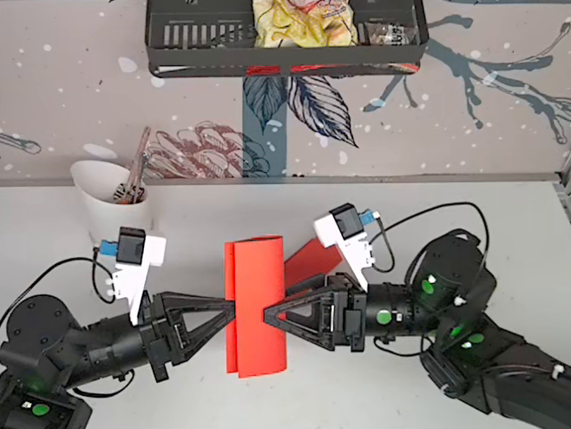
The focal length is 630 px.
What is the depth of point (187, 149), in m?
1.238
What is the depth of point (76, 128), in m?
1.212
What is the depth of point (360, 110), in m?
1.189
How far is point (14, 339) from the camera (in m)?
0.559
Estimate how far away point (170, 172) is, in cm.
127.2
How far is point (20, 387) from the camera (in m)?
0.622
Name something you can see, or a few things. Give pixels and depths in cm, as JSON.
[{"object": "wooden utensil in cup", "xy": [127, 193], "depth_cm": 111.1}]
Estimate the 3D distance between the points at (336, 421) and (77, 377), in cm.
44.6
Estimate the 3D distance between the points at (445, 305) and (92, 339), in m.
0.352
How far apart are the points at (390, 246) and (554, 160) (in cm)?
76.0
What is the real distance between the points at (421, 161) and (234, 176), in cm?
37.5
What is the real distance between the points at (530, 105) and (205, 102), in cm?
61.3
